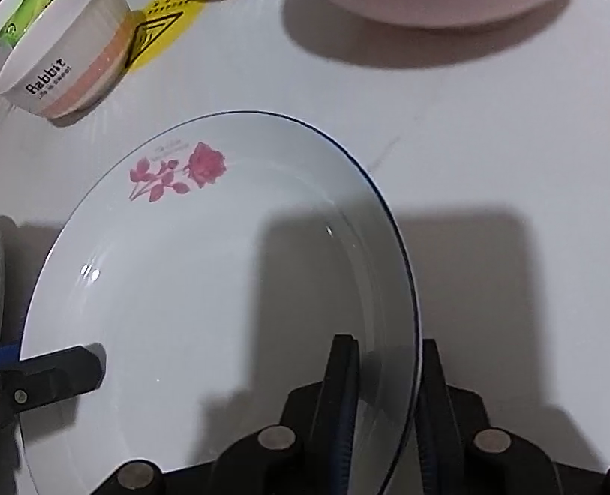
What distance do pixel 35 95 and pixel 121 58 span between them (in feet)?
0.214

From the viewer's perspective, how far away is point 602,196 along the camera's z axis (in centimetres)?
12.0

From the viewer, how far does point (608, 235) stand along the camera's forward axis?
11.5 centimetres

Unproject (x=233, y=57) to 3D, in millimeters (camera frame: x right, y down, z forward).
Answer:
(-41, -102, 234)

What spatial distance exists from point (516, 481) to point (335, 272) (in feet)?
0.312

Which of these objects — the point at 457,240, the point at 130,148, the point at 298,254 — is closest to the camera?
the point at 457,240

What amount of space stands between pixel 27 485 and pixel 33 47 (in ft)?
0.998

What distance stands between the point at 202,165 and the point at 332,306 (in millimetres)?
78

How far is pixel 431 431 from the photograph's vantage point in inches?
3.23

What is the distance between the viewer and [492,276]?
0.128 m

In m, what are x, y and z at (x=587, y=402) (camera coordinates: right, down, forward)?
(0.074, 0.043, 0.102)

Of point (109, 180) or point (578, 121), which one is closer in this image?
point (578, 121)

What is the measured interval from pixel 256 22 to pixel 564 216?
0.650 ft

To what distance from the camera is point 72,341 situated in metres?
0.179

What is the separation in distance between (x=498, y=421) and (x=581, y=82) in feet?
0.398

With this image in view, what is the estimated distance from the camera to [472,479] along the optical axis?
0.230 feet

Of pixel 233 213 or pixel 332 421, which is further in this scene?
pixel 233 213

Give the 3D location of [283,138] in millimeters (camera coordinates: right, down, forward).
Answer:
(-8, -38, 159)

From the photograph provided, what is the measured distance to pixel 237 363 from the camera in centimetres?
15.4

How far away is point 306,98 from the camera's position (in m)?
0.194

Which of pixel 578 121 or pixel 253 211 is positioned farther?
pixel 253 211

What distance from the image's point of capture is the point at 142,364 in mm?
171

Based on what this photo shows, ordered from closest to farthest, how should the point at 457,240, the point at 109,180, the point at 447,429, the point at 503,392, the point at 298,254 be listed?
the point at 447,429 → the point at 503,392 → the point at 457,240 → the point at 298,254 → the point at 109,180
